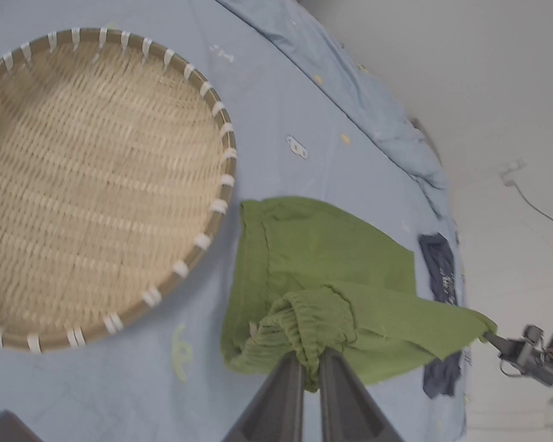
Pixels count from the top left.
Q1. Figure out whether the surface at (457, 68) or the surface at (283, 205) is nearer the camera.
A1. the surface at (283, 205)

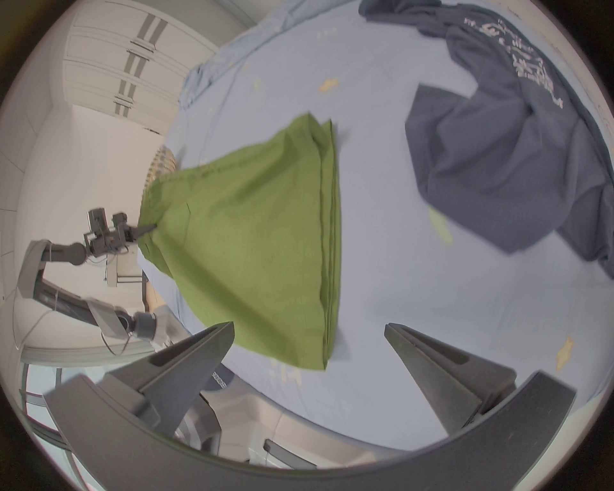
Q2. Figure out whether the surface at (360, 320) or the surface at (298, 368) is nearer the camera.
A2. the surface at (360, 320)

